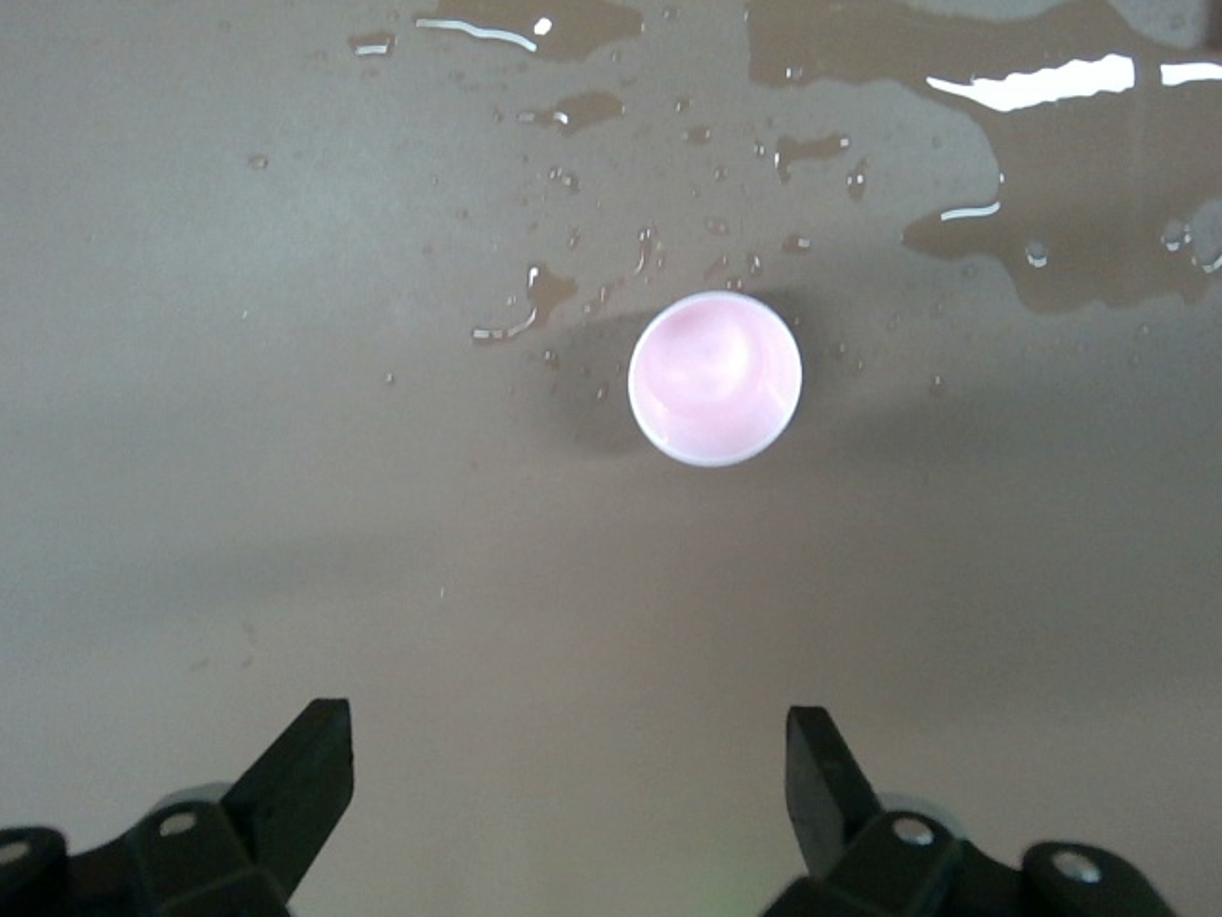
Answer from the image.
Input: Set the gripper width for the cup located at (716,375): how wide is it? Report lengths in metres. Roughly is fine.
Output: 0.08 metres
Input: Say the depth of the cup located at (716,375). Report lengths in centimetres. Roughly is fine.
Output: 38 centimetres
